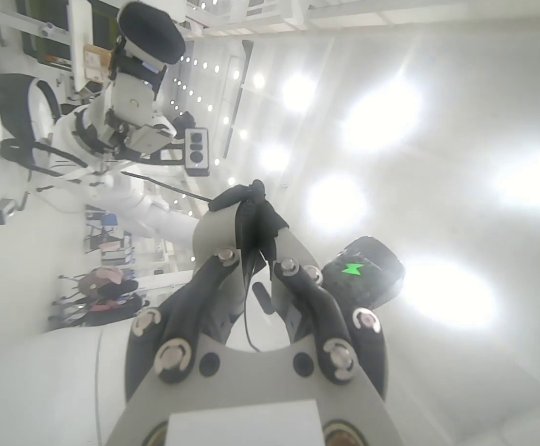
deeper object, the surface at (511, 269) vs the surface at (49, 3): The surface at (511, 269).
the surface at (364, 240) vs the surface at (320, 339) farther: The surface at (364, 240).
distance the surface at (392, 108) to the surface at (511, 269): 2.48 m.
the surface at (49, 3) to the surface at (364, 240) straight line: 3.14 m.
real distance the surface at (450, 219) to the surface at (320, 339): 3.63 m.
